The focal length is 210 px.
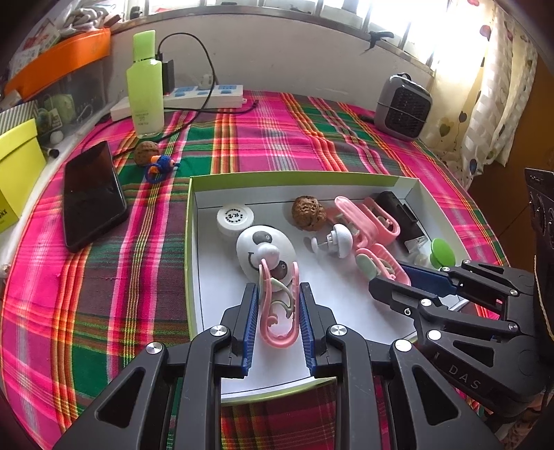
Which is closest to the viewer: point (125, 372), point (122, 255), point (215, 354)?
point (125, 372)

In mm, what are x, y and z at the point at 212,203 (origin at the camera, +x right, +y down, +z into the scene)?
(-53, -26, 168)

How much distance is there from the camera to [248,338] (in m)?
0.08

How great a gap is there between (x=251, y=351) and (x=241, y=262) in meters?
0.06

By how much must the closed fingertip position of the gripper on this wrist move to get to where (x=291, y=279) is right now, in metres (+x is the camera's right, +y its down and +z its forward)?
(0.009, -0.006, 0.005)

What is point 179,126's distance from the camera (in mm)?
257

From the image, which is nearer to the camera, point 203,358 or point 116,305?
point 203,358

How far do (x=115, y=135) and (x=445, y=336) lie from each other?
0.43 meters

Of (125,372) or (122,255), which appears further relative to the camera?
(122,255)

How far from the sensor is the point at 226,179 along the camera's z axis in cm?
15.5

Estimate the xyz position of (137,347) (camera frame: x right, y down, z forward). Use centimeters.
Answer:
(-8.9, 7.2, 10.1)

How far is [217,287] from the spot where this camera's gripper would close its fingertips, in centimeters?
3.9

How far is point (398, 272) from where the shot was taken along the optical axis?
0.14 m

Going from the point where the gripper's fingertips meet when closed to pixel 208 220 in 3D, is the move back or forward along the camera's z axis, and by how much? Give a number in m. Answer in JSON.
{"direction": "forward", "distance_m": 0.034}

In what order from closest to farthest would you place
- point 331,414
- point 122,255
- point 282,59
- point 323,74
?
point 331,414, point 122,255, point 282,59, point 323,74

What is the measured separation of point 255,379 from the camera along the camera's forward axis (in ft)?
0.34

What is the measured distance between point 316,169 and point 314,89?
0.40 metres

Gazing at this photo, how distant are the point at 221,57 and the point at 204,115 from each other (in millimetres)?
248

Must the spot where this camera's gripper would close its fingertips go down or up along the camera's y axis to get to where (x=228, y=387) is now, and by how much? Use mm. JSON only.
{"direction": "down", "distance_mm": 53}

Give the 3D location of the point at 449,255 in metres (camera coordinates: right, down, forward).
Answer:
(0.155, 0.019, 0.145)

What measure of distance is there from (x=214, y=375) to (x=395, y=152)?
1.309 ft

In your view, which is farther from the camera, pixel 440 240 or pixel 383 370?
pixel 440 240

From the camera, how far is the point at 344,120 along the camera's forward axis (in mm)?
356

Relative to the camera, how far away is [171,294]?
0.13 m

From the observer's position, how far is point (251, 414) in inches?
3.61

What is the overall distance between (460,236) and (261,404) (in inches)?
11.97

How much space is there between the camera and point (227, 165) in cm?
21.1
